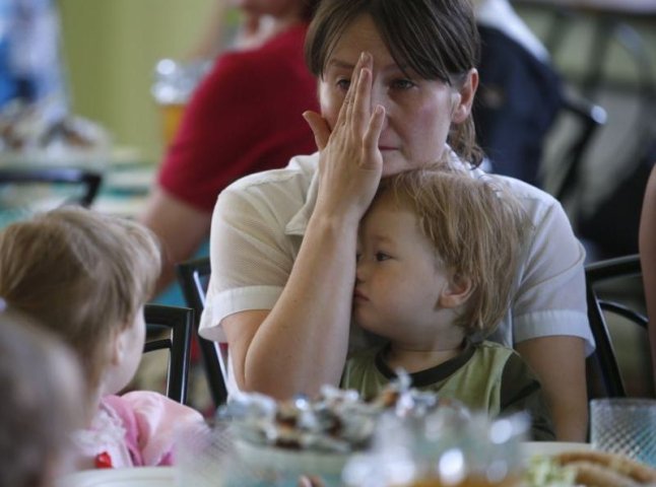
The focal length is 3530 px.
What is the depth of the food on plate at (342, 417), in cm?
318.2
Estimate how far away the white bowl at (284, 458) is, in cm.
316.4
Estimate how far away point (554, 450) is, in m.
3.397
